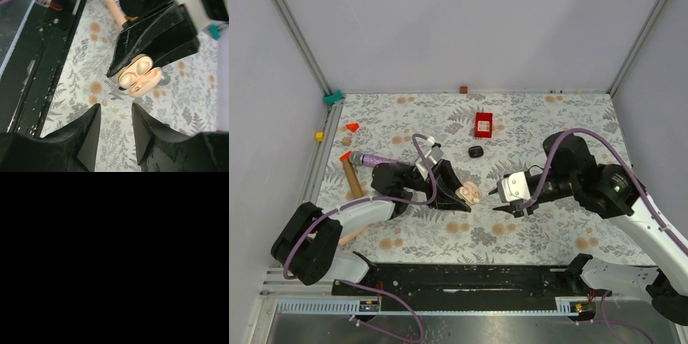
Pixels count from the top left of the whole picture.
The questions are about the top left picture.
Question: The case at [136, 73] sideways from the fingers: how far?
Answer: 2.5 centimeters to the right

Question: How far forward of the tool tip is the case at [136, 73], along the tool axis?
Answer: 6.1 centimeters

